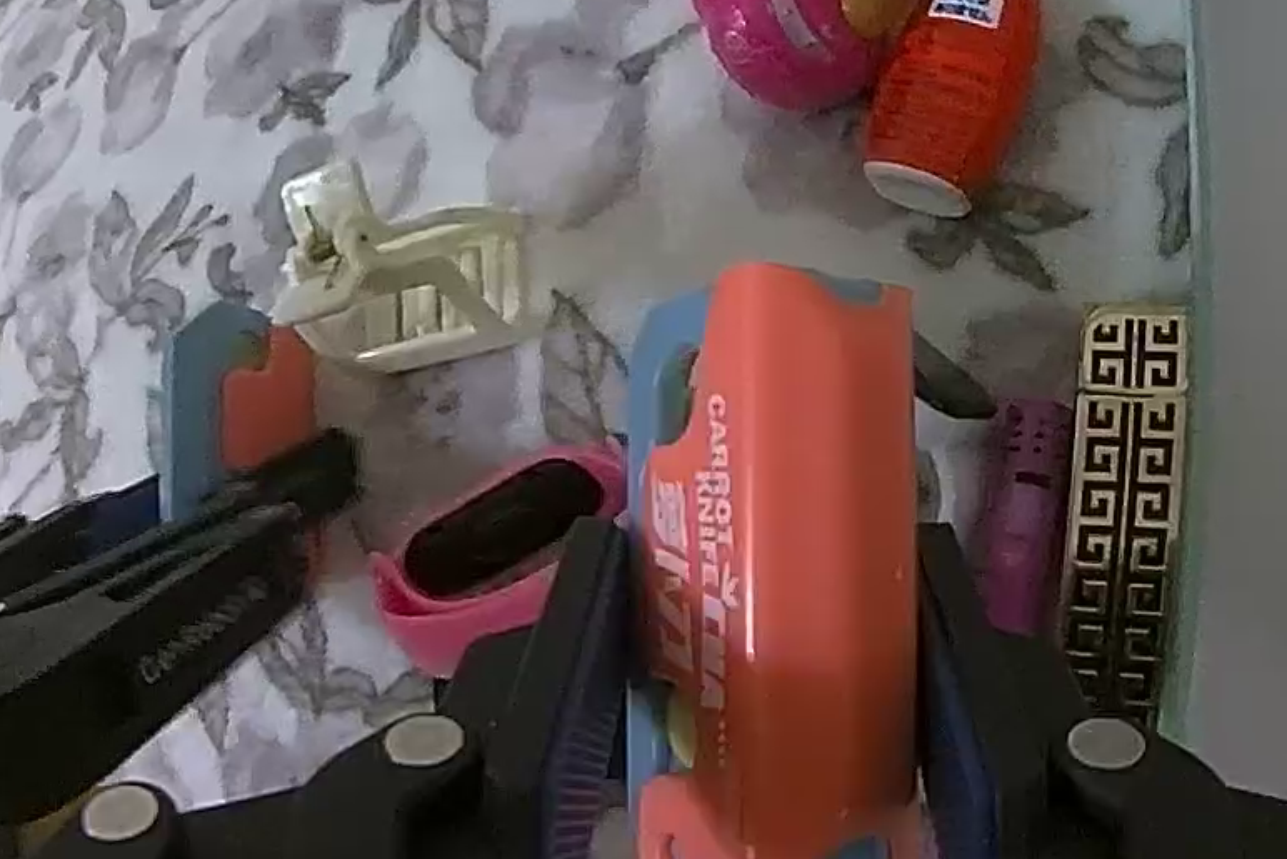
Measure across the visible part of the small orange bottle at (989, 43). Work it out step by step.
Real size ≈ 2.5 cm
Opposite edges: (920, 9), (1035, 67)
Apparent size = √((1035 − 920)² + (67 − 9)²) = 129 px
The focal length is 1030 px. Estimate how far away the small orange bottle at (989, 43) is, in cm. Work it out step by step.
Distance from the camera = focal length × real size ÷ apparent size = 1030 × 2.5 ÷ 129 = 20.0 cm
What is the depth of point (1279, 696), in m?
0.144
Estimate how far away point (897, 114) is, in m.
0.187
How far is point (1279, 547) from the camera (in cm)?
15.2
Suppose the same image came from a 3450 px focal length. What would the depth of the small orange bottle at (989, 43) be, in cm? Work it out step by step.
Distance from the camera = focal length × real size ÷ apparent size = 3450 × 2.5 ÷ 129 = 66.9 cm
